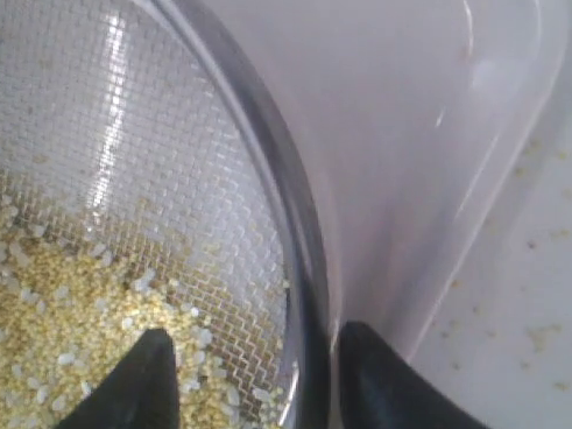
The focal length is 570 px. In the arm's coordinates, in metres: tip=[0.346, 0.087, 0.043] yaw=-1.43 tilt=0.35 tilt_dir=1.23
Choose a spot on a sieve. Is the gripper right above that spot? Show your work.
Sieve: at (86, 85)
Going straight down, the gripper lands at: (279, 337)
Error right in the picture ≈ -0.053 m
Error up in the picture ≈ 0.060 m
Picture right, in the arm's axes = (cos(yaw), sin(yaw)) = (cos(-1.43), sin(-1.43)) = (0.140, -0.990)
Picture up, in the arm's axes = (-sin(yaw), cos(yaw)) = (0.990, 0.140)
Move = error right × picture right + error up × picture up = -0.053 × (0.140, -0.990) + 0.060 × (0.990, 0.140) = (0.052, 0.061) m
Target = tip + move = (0.346, 0.087) + (0.052, 0.061) = (0.398, 0.148) m
Length of the move = √(0.052² + 0.061²) = 0.080 m
Lined up (within 0.02 m)? 0.080 ≥ 0.02, so no
